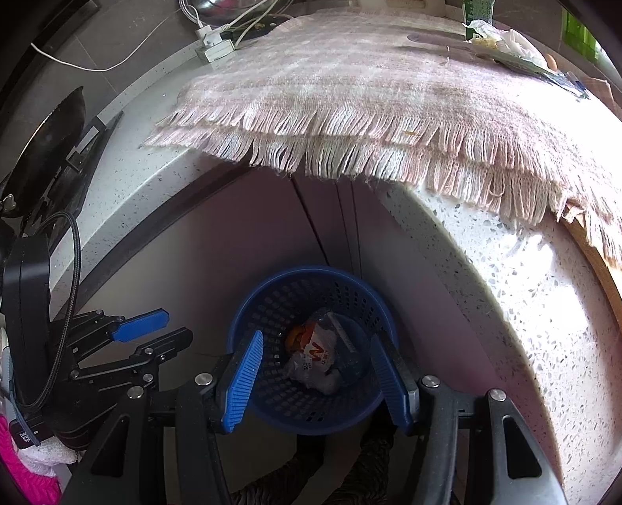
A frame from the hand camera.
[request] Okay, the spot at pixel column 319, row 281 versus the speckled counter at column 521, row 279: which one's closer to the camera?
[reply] The nearer one is the speckled counter at column 521, row 279.
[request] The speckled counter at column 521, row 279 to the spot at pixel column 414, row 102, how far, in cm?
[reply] 11.3 cm
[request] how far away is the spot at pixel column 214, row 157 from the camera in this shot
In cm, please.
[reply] The spot at pixel column 214, row 157 sits about 18.1 cm away.
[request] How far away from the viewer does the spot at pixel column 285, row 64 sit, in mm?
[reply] Looks like 188 mm.
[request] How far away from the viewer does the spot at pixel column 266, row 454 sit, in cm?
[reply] 67.9 cm, roughly.
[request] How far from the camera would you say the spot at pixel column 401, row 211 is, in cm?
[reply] Approximately 11.8 cm.
